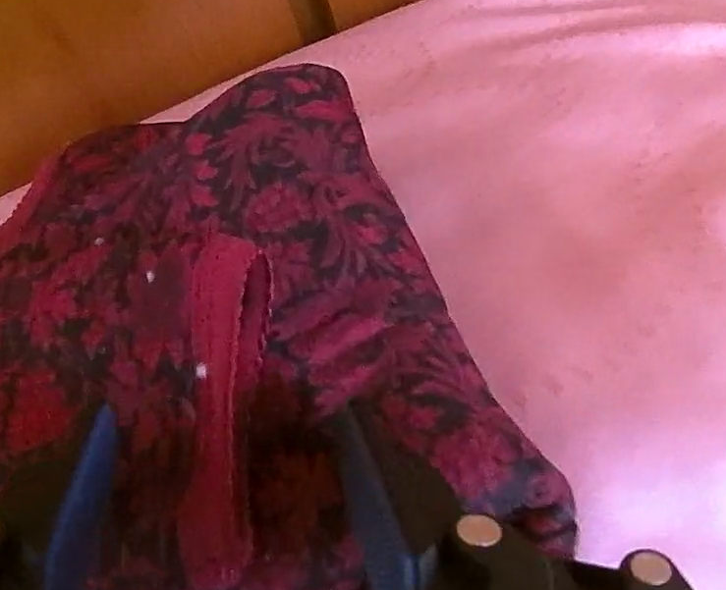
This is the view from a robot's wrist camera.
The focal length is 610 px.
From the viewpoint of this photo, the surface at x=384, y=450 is 103 mm away.
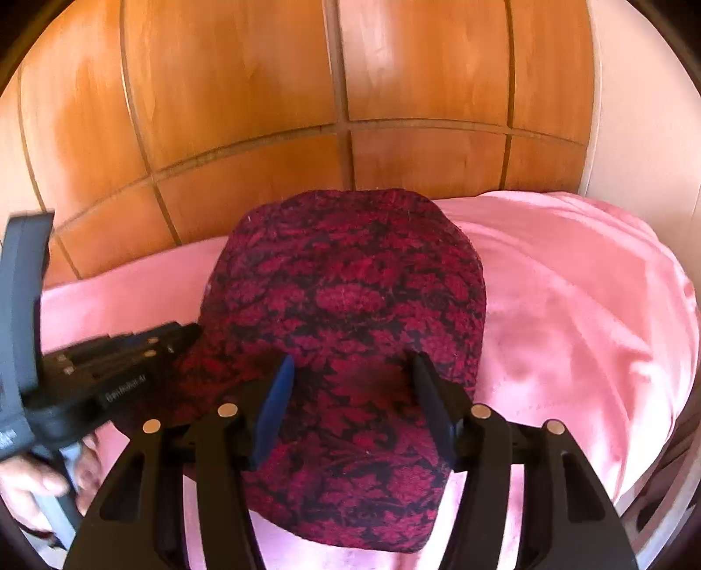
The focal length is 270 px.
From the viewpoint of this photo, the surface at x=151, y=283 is 373 mm away.
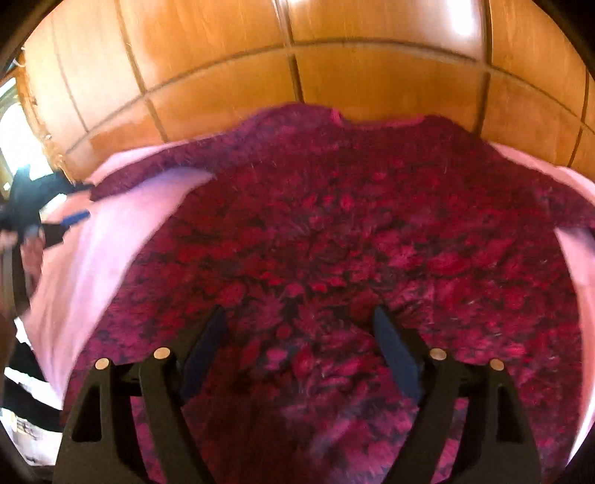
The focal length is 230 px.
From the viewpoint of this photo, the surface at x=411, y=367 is 70 mm away.
